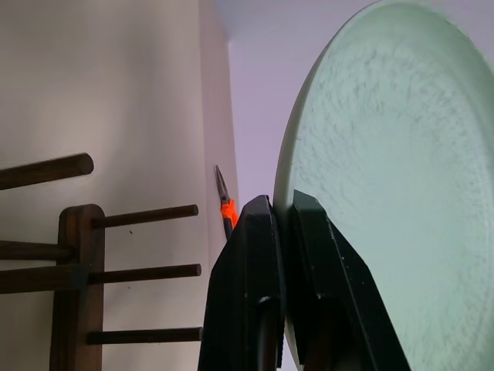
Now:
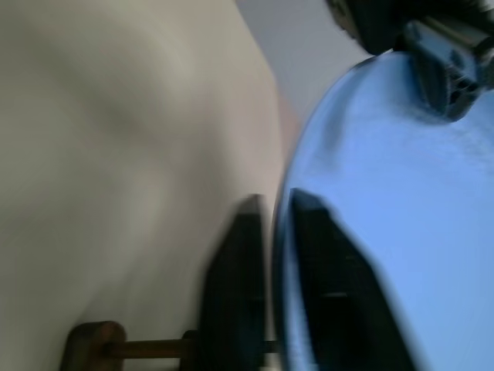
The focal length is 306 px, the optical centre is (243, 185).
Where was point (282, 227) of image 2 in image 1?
on the gripper
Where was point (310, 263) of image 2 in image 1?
on the gripper
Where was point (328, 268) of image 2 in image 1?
on the gripper
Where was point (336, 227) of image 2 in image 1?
on the gripper
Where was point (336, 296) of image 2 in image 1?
on the gripper
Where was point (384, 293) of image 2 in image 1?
on the gripper
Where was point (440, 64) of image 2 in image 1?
out of view
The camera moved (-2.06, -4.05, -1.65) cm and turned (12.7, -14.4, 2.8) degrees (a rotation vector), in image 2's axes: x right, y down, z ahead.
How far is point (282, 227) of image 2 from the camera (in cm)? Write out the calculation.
In image 1: it moves with the camera, so can't triangulate
Depth by eye: about 8.2 cm
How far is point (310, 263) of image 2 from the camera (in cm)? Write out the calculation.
In image 1: it moves with the camera, so can't triangulate
Depth by eye: about 6.9 cm
